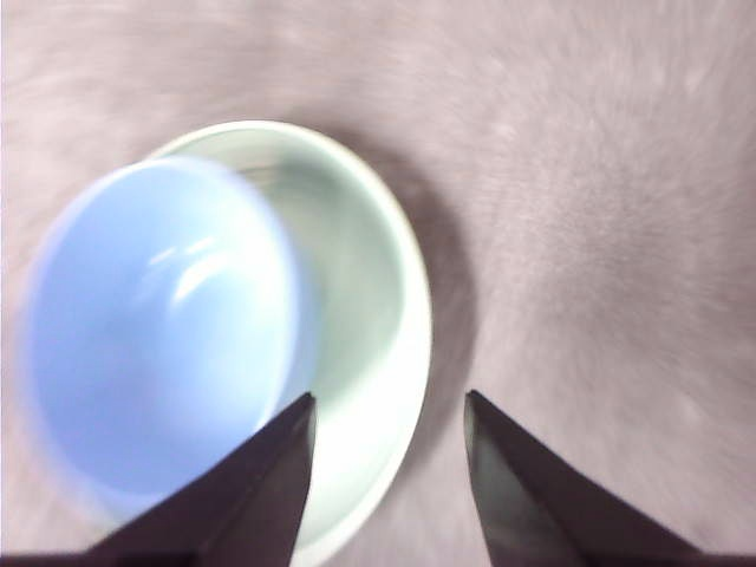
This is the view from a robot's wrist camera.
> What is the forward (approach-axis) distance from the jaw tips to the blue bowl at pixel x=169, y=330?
The remaining forward travel before the fingers are even with the blue bowl at pixel x=169, y=330 is 12.2 cm.
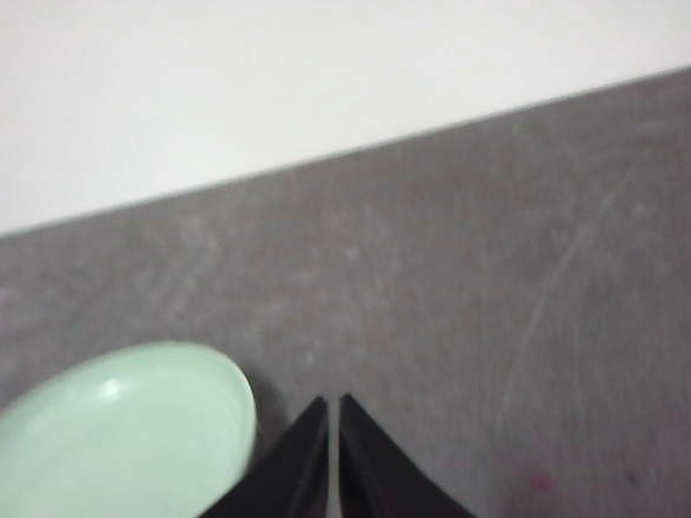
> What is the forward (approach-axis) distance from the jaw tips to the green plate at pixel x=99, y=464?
The remaining forward travel before the fingers are even with the green plate at pixel x=99, y=464 is 16.5 cm.
